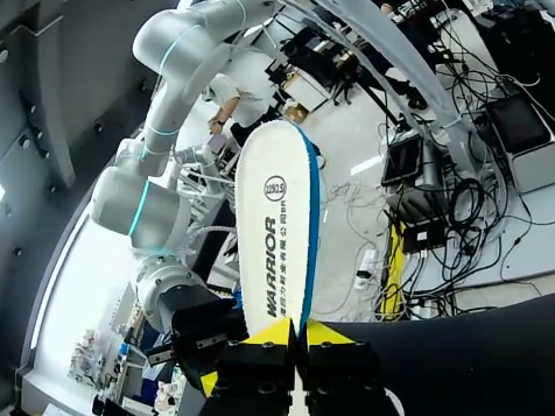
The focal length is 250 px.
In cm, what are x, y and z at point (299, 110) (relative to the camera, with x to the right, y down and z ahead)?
(35.9, -178.0, 420.9)

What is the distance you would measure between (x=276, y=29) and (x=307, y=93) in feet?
6.788

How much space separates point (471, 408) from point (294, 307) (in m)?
0.169

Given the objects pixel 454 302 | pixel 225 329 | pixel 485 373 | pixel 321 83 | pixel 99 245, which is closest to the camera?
pixel 485 373

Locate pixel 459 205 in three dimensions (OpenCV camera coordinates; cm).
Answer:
(77.3, -2.9, 84.4)

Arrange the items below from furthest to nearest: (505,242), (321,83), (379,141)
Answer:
(321,83) > (379,141) > (505,242)

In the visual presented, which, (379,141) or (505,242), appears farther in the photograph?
(379,141)

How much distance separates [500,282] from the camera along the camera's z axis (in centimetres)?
55.2

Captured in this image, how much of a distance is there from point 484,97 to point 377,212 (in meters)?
0.957

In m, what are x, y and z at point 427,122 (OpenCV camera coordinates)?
(0.688, -0.421, 0.957)

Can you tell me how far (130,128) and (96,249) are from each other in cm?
248.8

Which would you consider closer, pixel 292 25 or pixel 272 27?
pixel 292 25

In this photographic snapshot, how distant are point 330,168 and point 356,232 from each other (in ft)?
3.195

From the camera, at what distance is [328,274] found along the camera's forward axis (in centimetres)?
150.6

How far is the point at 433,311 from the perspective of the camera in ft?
2.452

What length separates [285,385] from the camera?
0.074 m

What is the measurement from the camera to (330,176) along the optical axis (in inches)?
88.39

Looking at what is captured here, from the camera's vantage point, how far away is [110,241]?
372.8 cm

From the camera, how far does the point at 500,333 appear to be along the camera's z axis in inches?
4.40

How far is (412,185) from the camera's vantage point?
33.85 inches

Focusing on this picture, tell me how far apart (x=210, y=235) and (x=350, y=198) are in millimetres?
1045

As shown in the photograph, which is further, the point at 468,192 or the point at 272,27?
the point at 272,27

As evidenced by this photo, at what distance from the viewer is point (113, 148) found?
4061mm
